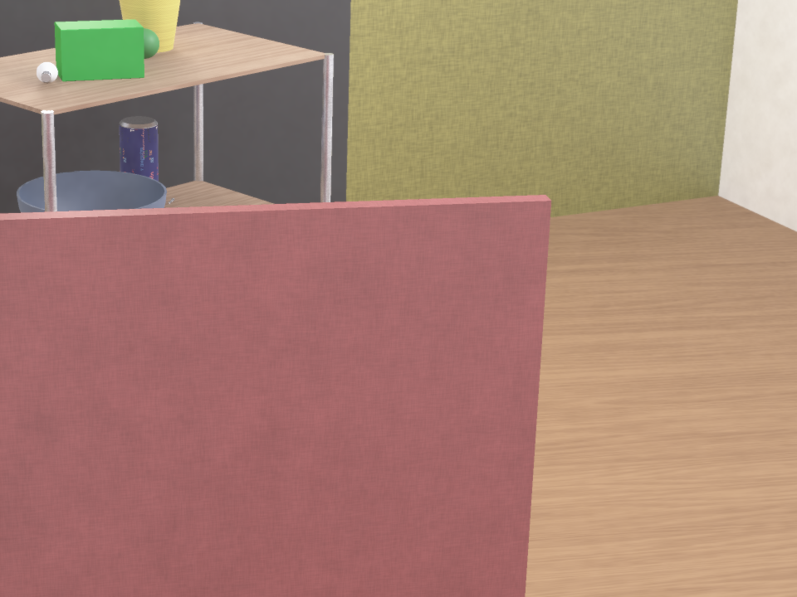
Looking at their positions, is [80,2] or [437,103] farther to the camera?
[437,103]

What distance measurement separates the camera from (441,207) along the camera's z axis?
175.8cm

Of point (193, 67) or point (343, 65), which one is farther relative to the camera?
point (343, 65)

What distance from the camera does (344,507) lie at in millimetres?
1852

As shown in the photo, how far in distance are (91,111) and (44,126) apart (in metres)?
0.629

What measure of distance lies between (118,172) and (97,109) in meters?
0.336

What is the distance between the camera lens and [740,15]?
5.534 m

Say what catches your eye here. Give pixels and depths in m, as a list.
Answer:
- box [99,50]: 2.221 m

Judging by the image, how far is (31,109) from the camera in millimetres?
2101

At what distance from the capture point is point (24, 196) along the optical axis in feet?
7.634

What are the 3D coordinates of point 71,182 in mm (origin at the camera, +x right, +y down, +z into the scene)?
(-441, -156, 2394)

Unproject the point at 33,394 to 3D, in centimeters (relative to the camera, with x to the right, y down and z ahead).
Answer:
(-35.6, 9.4, 173.3)

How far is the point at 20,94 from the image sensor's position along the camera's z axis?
7.069ft

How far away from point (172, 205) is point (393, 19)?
2566 millimetres

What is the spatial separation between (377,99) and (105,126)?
239.9 cm

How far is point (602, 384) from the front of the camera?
425.5cm

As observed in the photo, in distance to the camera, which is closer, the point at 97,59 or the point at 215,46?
the point at 97,59

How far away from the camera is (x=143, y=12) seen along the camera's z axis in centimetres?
236.0
